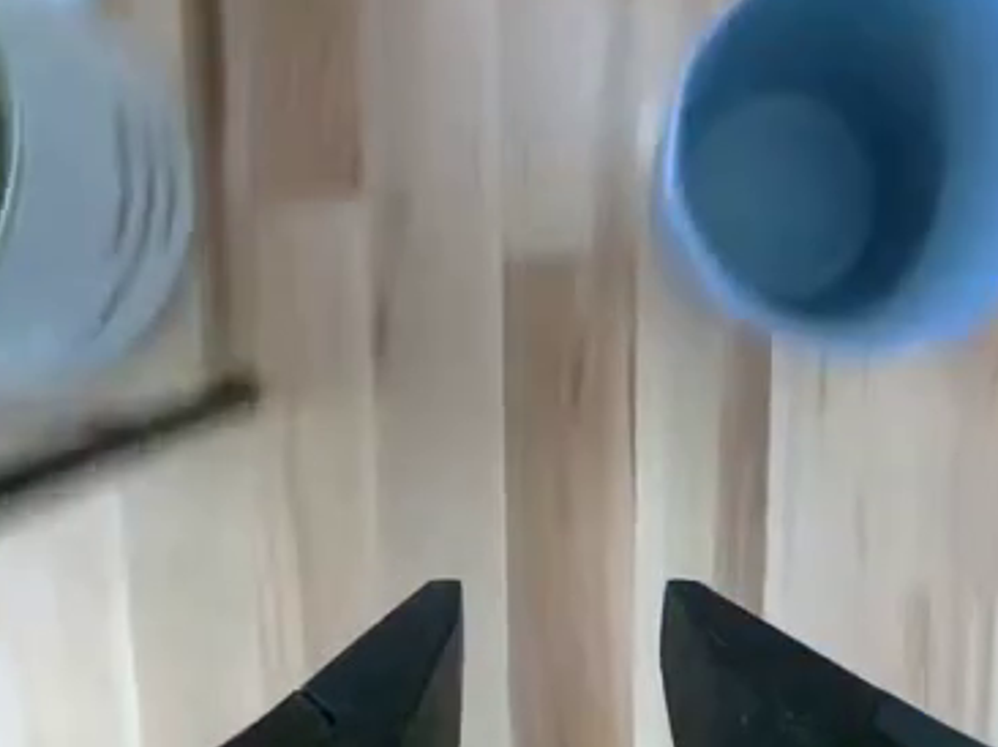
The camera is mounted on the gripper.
Operator: So how far away from us is the blue-grey coffee mug in this picture? A rough figure will do.
Robot: Approximately 276 millimetres.
Operator: in gripper-cam coordinates, is the blue-grey coffee mug an up move or a down move?
Robot: Up.
Operator: State whether the blue-grey coffee mug appears left or right of the gripper.
Robot: Right.
